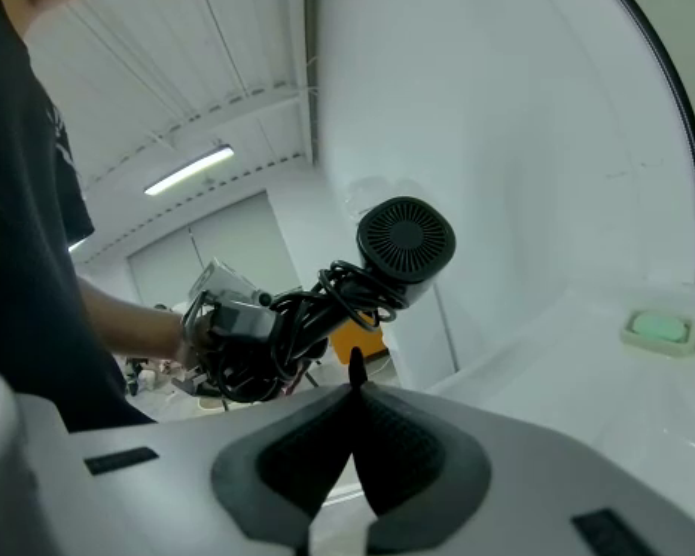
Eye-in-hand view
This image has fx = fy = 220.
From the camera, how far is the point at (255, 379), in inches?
8.1 in.

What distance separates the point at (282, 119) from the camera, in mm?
2423 mm.

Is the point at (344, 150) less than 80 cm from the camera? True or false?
False.

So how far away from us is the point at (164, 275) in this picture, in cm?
383.2 cm.

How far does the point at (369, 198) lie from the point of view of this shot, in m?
1.064 m.

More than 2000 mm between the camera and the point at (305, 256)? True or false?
True.

